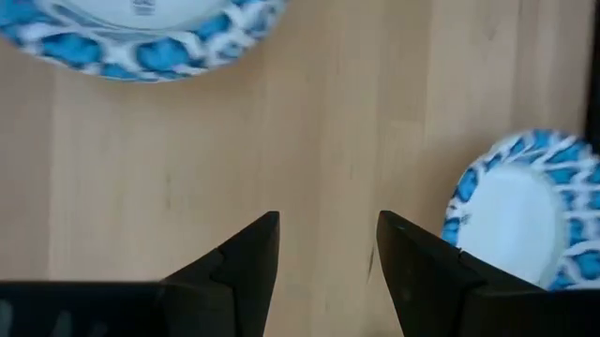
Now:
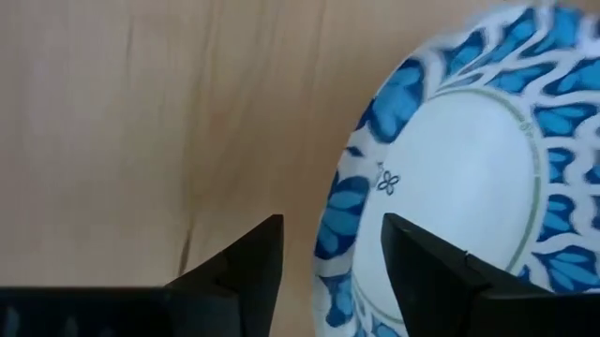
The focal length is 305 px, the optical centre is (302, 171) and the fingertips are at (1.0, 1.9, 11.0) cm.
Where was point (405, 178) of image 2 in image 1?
[474, 215]
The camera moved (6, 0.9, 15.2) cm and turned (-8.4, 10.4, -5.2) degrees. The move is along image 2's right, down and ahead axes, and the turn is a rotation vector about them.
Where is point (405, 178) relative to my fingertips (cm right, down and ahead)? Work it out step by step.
In image 1: (474, 215)
Lens distortion: small
Without the rotation = (474, 215) rotated by (8.4, -10.4, 5.2) degrees = (403, 180)
Parallax in x = 403 − 405 = -2 px, too small to triangulate
Estimated depth ≈ 14.0 cm
Right of the camera = (x − centre x) × depth / focal length = (405 − 302) × 14.0 / 305 = 4.7 cm
Down from the camera = (y − centre y) × depth / focal length = (178 − 171) × 14.0 / 305 = 0.3 cm
Offset = (right, down, depth) − fingertips = (4.7, 0.3, 14.0) − (1.0, 1.9, 11.0) = (3.7, -1.6, 3.0) cm
Between the fingers? no
